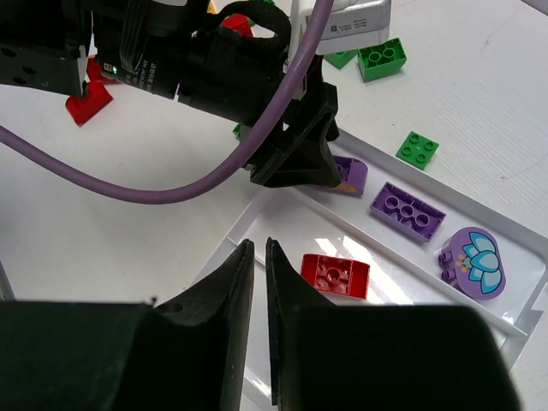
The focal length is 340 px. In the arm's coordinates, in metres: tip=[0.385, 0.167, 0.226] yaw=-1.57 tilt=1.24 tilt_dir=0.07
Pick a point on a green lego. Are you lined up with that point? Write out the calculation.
Green lego: at (381, 60)
Going straight down, the gripper lands at: (260, 247)
Gap right in the picture ≈ 0.094 m
Gap up in the picture ≈ 0.261 m
Picture right, in the arm's axes = (cos(yaw), sin(yaw)) = (cos(-1.57), sin(-1.57)) = (0.001, -1.000)
Picture up, in the arm's axes = (-sin(yaw), cos(yaw)) = (1.000, 0.001)
Move = gap right × picture right + gap up × picture up = 0.094 × (0.001, -1.000) + 0.261 × (1.000, 0.001) = (0.261, -0.094) m
New position = tip + move = (0.385, 0.167) + (0.261, -0.094) = (0.646, 0.073) m
Distance to move = √(0.261² + (-0.094)²) = 0.277 m
Lined up (within 0.02 m)? 0.277 ≥ 0.02, so no
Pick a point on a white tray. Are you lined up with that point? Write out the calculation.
White tray: at (311, 220)
Going straight down, the gripper lands at: (260, 247)
Gap right in the picture ≈ 0.006 m
Gap up in the picture ≈ 0.076 m
Picture right, in the arm's axes = (cos(yaw), sin(yaw)) = (cos(-1.57), sin(-1.57)) = (0.001, -1.000)
Picture up, in the arm's axes = (-sin(yaw), cos(yaw)) = (1.000, 0.001)
Move = gap right × picture right + gap up × picture up = 0.006 × (0.001, -1.000) + 0.076 × (1.000, 0.001) = (0.076, -0.006) m
New position = tip + move = (0.385, 0.167) + (0.076, -0.006) = (0.461, 0.161) m
Distance to move = √(0.076² + (-0.006)²) = 0.076 m
Lined up (within 0.02 m)? 0.076 ≥ 0.02, so no
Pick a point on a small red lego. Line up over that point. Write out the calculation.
Small red lego: at (82, 109)
Going straight down, the gripper lands at: (260, 247)
Gap right in the picture ≈ -0.303 m
Gap up in the picture ≈ 0.247 m
Picture right, in the arm's axes = (cos(yaw), sin(yaw)) = (cos(-1.57), sin(-1.57)) = (0.001, -1.000)
Picture up, in the arm's axes = (-sin(yaw), cos(yaw)) = (1.000, 0.001)
Move = gap right × picture right + gap up × picture up = -0.303 × (0.001, -1.000) + 0.247 × (1.000, 0.001) = (0.247, 0.303) m
New position = tip + move = (0.385, 0.167) + (0.247, 0.303) = (0.632, 0.470) m
Distance to move = √(0.247² + 0.303²) = 0.391 m
Already lined up (within 0.02 m)? 0.391 ≥ 0.02, so no
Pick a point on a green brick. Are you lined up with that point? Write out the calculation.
Green brick: at (339, 60)
Going straight down, the gripper lands at: (260, 247)
Gap right in the picture ≈ 0.046 m
Gap up in the picture ≈ 0.270 m
Picture right, in the arm's axes = (cos(yaw), sin(yaw)) = (cos(-1.57), sin(-1.57)) = (0.001, -1.000)
Picture up, in the arm's axes = (-sin(yaw), cos(yaw)) = (1.000, 0.001)
Move = gap right × picture right + gap up × picture up = 0.046 × (0.001, -1.000) + 0.270 × (1.000, 0.001) = (0.270, -0.046) m
New position = tip + move = (0.385, 0.167) + (0.270, -0.046) = (0.655, 0.121) m
Distance to move = √(0.270² + (-0.046)²) = 0.274 m
Lined up (within 0.02 m)? 0.274 ≥ 0.02, so no
